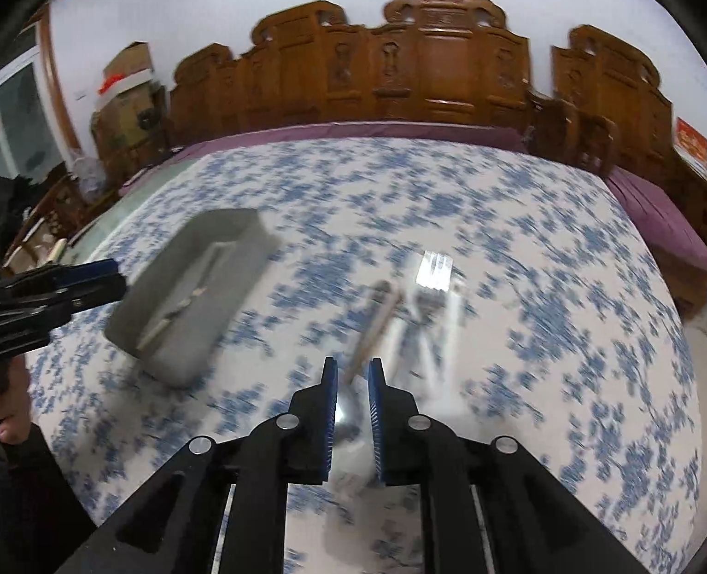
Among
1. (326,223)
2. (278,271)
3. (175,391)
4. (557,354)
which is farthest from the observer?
(326,223)

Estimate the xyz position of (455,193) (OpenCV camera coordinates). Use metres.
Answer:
(0.149, -0.138, 0.382)

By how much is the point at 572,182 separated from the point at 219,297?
612 mm

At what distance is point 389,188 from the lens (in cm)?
40.8

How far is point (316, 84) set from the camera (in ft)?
3.57

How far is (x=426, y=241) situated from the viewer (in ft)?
1.03

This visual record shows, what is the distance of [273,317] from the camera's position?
0.868ft

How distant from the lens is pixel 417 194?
388 millimetres

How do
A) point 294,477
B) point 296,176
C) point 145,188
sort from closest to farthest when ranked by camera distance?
1. point 294,477
2. point 296,176
3. point 145,188

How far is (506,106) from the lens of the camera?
86.2 centimetres

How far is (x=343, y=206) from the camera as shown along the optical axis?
0.39 meters

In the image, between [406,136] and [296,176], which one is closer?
[296,176]

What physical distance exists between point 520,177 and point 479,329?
1.135ft

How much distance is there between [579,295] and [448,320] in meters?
0.16

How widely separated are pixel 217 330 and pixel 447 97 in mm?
1200

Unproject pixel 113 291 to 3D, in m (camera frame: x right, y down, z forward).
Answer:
(-0.157, 0.001, 0.136)

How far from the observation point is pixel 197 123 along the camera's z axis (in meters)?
1.40

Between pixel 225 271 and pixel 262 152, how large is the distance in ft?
1.67

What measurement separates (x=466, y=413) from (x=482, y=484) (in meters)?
0.14

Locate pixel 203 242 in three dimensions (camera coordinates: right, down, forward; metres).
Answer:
(-0.209, -0.064, 0.353)

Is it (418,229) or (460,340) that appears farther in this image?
(418,229)

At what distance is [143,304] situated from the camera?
270 millimetres
